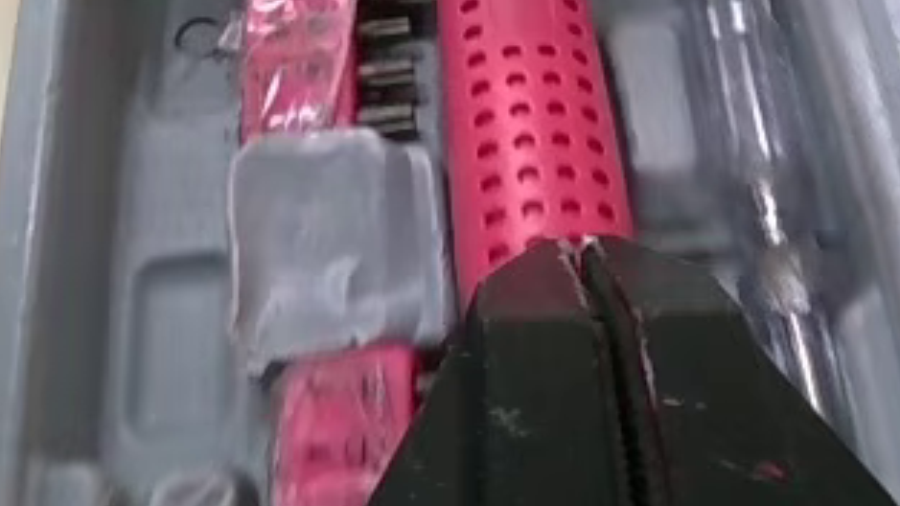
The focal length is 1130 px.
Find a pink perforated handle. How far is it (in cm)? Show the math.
Location: (524, 38)
Edges: (441, 54), (596, 39)
Size in pixels = √((596 - 441)² + (54 - 39)²) = 156 px
True size ≈ 2.1 cm
Depth = focal length × true size / size in pixels = 1130 × 2.1 / 156 = 15.2 cm
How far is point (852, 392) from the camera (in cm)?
13.1
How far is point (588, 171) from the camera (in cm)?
14.3
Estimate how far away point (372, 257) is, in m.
0.145
